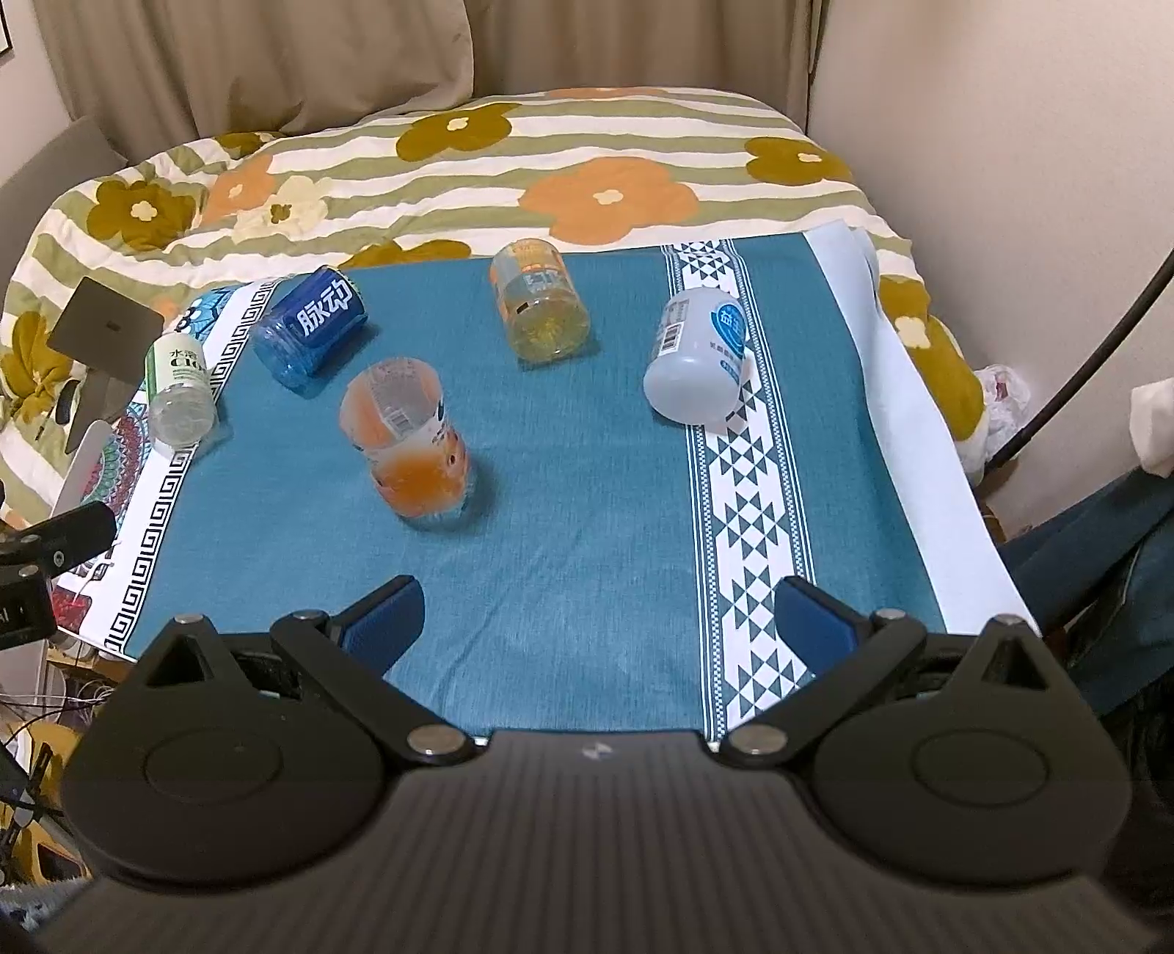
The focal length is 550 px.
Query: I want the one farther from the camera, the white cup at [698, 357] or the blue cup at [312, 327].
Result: The blue cup
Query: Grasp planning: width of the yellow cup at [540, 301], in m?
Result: 0.054 meters
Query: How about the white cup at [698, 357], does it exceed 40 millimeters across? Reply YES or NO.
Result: YES
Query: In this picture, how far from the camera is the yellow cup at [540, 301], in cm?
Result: 34.7 centimeters
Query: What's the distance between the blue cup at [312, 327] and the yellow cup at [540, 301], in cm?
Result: 17.7 centimeters
